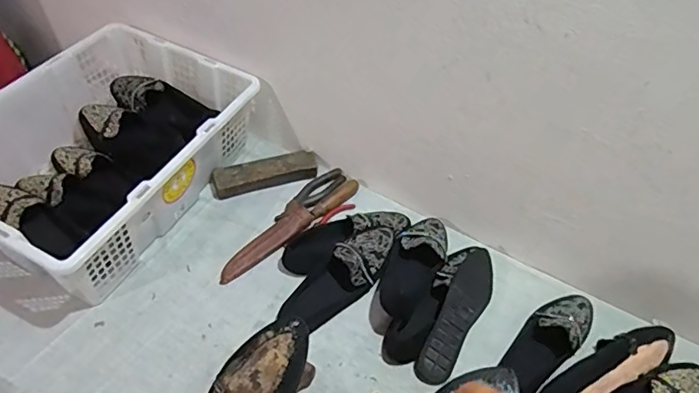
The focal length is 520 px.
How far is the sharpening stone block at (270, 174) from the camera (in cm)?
98.9
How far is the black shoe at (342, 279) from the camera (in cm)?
84.1
